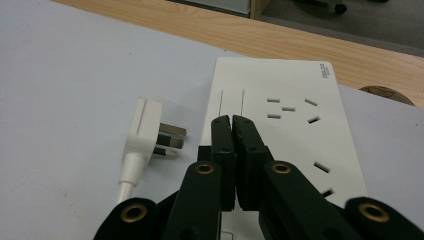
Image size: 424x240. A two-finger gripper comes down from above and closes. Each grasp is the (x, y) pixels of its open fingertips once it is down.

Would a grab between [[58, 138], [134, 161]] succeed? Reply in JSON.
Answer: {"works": false, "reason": "finger_hits_object"}

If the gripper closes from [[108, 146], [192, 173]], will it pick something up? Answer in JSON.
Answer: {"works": true}

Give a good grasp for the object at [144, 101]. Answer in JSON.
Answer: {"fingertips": [[119, 150], [179, 168]]}

